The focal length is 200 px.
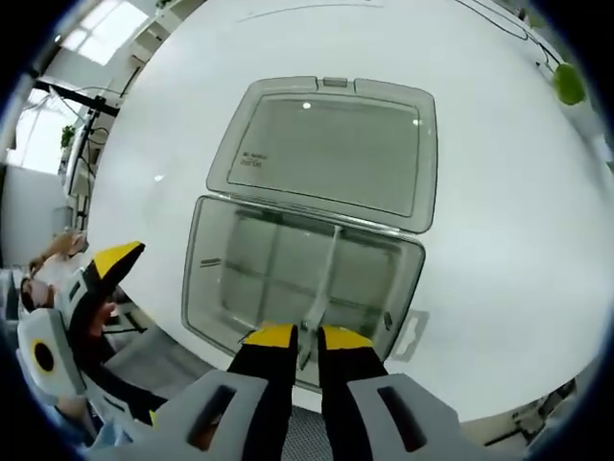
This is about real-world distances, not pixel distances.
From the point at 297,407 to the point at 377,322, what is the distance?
0.444 ft

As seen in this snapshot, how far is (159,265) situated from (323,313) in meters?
0.215

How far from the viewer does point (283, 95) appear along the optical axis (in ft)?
0.478

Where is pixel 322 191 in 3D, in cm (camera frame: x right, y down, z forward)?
(1.0, -2.9, 13.2)

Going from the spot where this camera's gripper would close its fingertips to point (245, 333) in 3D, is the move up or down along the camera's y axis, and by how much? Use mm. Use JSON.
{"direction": "down", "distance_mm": 34}

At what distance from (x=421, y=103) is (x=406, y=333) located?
0.162 m

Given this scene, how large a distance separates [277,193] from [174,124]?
0.241 m

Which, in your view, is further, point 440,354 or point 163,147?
point 163,147

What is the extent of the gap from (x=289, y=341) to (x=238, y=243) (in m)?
0.115

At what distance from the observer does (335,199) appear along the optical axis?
130mm

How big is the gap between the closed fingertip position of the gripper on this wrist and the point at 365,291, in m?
0.049

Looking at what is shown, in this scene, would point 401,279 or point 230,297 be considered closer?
point 401,279

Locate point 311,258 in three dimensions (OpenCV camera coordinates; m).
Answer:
(0.003, 0.018, 0.159)

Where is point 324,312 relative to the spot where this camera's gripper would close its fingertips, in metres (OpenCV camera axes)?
(0.009, 0.000, 0.029)

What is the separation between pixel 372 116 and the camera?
0.129 m

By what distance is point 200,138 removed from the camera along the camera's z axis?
0.656 feet

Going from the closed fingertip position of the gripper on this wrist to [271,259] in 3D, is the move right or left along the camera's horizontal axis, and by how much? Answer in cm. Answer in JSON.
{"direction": "left", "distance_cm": 3.4}

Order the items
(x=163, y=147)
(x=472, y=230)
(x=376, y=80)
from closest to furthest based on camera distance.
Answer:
(x=472, y=230) < (x=376, y=80) < (x=163, y=147)

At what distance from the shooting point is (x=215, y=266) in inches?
6.77

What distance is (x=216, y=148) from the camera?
0.629ft

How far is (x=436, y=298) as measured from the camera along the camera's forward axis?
0.133m

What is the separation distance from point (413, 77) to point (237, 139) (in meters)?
0.184

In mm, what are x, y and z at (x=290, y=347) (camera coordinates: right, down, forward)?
(-8, 49, 80)

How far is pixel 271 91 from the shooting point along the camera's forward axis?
0.482ft

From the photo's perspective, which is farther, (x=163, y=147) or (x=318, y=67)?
(x=163, y=147)

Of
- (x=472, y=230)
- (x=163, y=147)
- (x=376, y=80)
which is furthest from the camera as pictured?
(x=163, y=147)

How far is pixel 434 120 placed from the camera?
0.107 meters
